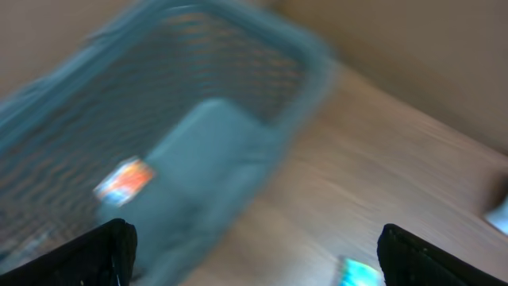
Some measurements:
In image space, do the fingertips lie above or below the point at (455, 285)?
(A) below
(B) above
B

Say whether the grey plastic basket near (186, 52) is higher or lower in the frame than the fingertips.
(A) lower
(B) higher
B

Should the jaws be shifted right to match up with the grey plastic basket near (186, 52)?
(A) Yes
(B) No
B

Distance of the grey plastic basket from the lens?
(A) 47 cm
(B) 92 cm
A

